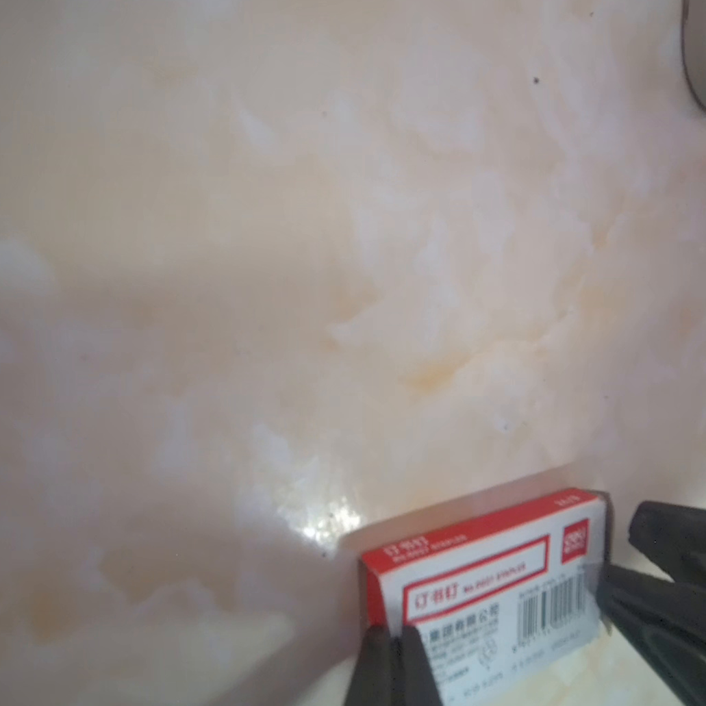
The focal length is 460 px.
Input: How far should the end effector advance along its axis to be level with the box @ <485, 585>?
Output: Around 1.4 cm forward.
Input: side-to-side offset of the box @ <485, 585> from fingertips
Output: That's 2.3 cm right.
